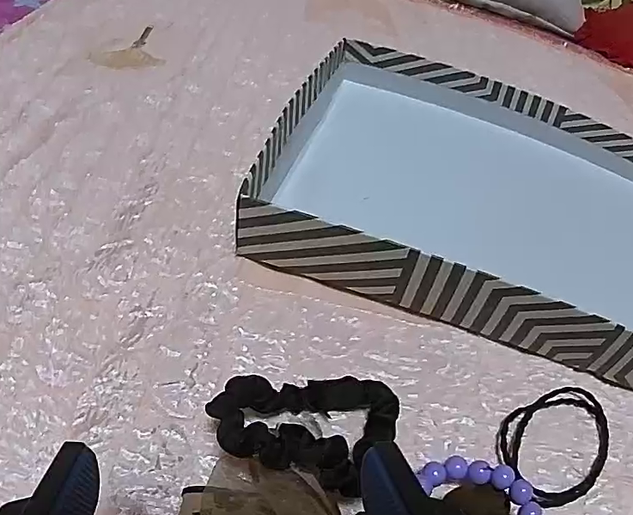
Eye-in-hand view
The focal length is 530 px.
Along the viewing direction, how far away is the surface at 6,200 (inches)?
Approximately 10.3 in.

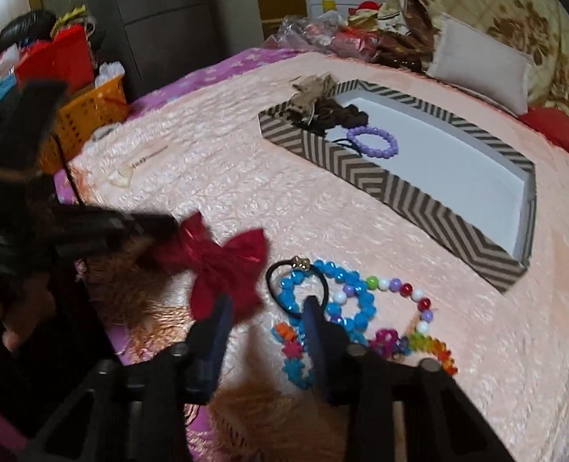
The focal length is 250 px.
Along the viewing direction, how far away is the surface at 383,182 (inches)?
Approximately 8.1 in.

